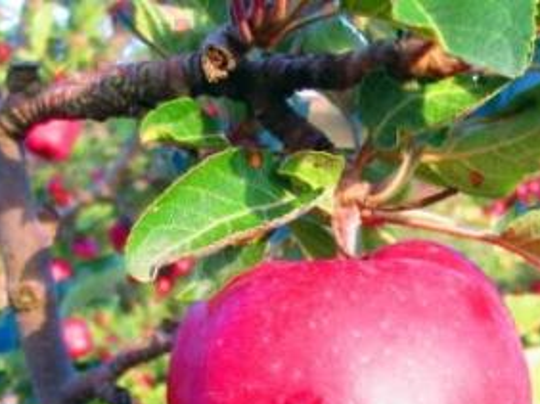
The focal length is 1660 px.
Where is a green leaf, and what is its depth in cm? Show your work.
Position in the image: (226, 205)
Opposite edges: (127, 247), (339, 157)
Apparent size = √((339 − 127)² + (247 − 157)²) = 230 px
Real size ≈ 4.8 cm
Distance from the camera = focal length × real size ÷ apparent size = 1660 × 4.8 ÷ 230 = 34.6 cm
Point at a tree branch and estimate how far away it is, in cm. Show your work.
Position in the image: (223, 81)
Opposite edges: (0, 112), (460, 62)
Apparent size = √((460 − 0)² + (112 − 62)²) = 463 px
Real size ≈ 10.3 cm
Distance from the camera = focal length × real size ÷ apparent size = 1660 × 10.3 ÷ 463 = 36.9 cm
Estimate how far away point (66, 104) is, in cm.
40.5
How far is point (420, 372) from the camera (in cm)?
34.5
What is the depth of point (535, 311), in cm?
52.4
